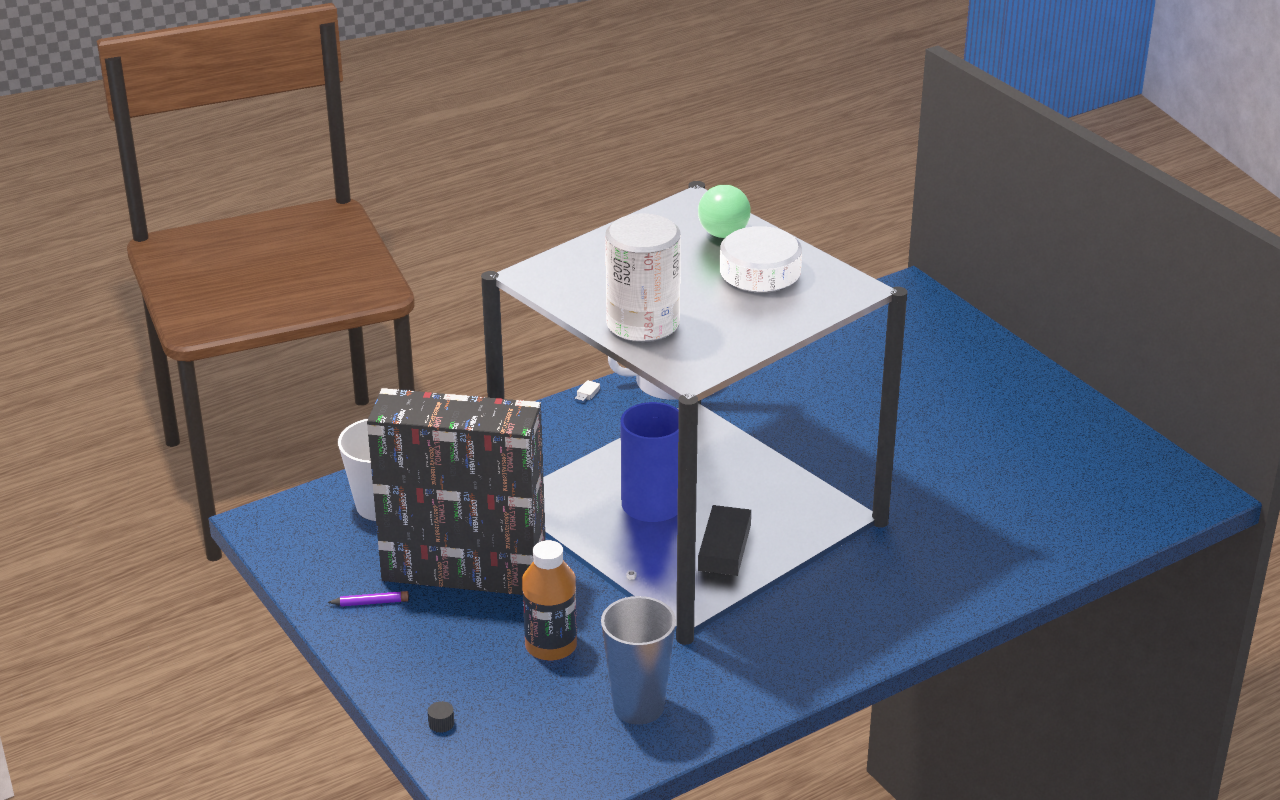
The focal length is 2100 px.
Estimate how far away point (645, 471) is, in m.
2.300
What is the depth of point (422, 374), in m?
4.293
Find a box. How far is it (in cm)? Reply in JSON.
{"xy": [456, 489], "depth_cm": 218.0}
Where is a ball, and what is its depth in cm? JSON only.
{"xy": [724, 210], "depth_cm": 223.3}
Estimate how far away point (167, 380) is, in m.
4.004
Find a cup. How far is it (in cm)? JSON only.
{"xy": [638, 656], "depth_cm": 202.1}
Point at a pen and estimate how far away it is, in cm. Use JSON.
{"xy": [371, 599], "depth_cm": 223.0}
